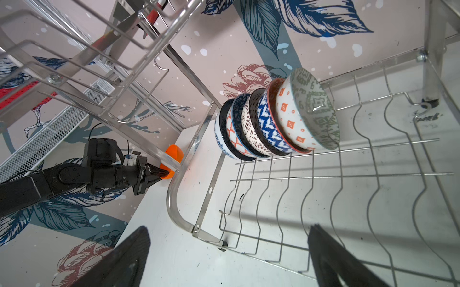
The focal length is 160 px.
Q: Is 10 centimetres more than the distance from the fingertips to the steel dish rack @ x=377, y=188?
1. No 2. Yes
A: 1
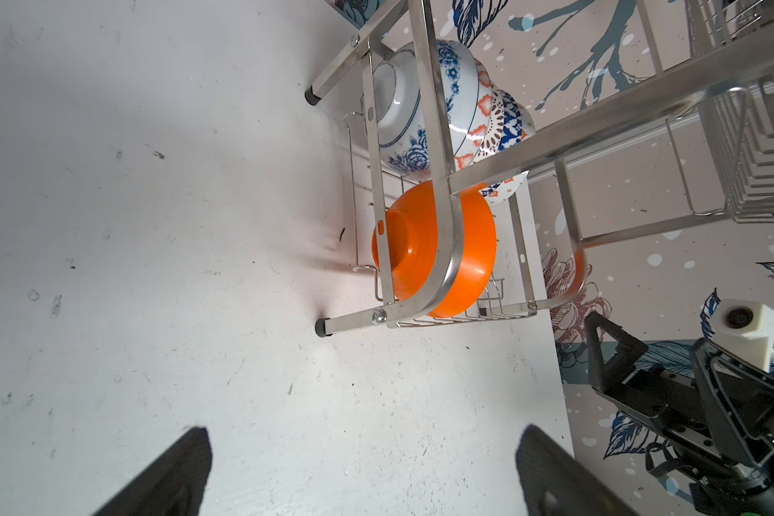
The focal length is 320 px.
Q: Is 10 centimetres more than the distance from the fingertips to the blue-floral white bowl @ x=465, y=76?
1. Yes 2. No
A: 2
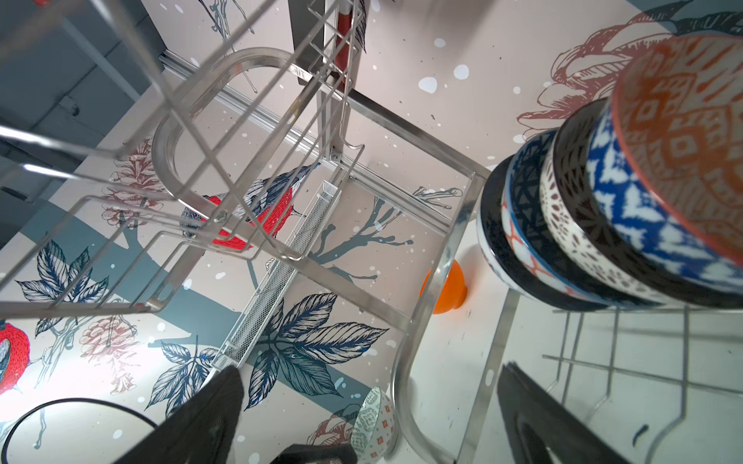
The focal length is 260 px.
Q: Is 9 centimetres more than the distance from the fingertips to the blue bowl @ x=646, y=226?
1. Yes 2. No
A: 2
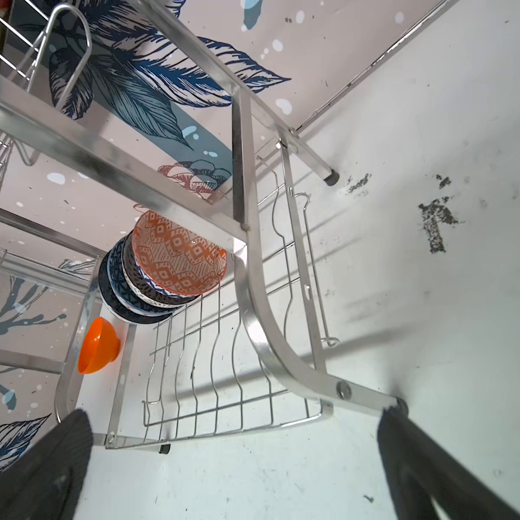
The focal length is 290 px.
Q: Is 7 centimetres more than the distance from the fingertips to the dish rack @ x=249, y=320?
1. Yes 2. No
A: 1
